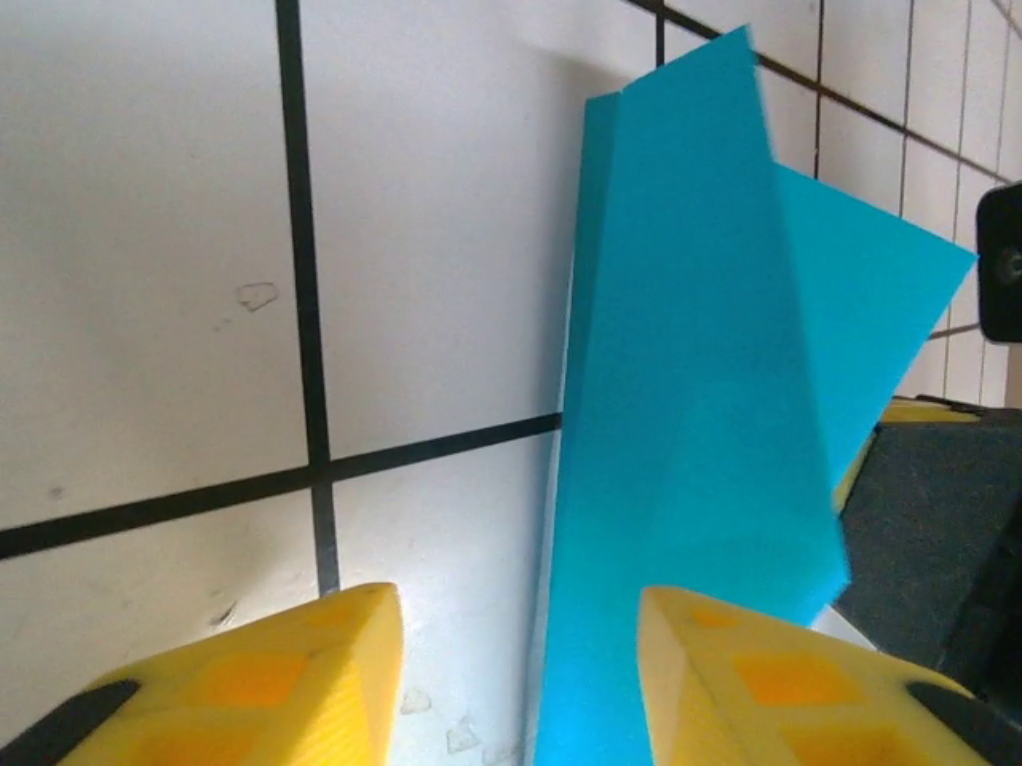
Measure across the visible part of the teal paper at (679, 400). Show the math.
True size ~ 6.0 cm
Opposite edges: (565, 392), (874, 415)
Apparent size = sqrt((874 - 565)**2 + (415 - 392)**2) = 310 px
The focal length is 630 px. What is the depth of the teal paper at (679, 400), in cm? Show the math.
Distance = focal length * true size / apparent size = 630 * 6.0 / 310 = 12.2 cm
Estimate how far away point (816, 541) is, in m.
0.108
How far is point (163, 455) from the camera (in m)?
0.090
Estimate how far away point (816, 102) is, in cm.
22.7
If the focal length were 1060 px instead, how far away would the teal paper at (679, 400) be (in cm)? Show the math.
Distance = focal length * true size / apparent size = 1060 * 6.0 / 310 = 20.5 cm
